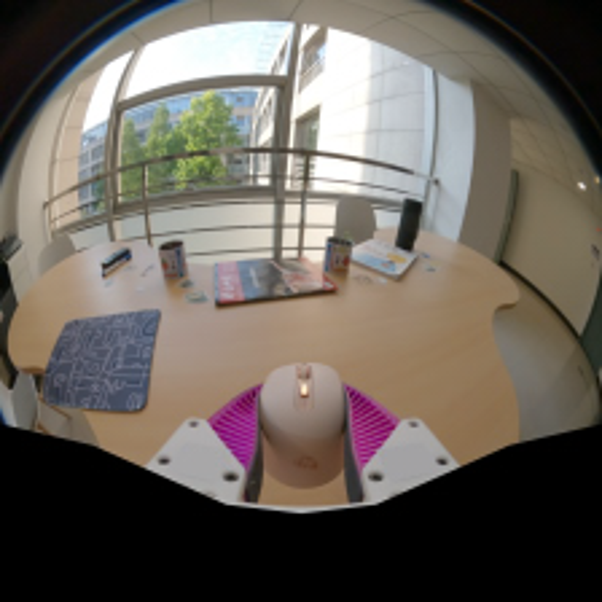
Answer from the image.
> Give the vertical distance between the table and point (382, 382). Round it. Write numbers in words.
Zero centimetres.
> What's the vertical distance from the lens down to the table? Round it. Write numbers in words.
Twenty-eight centimetres.
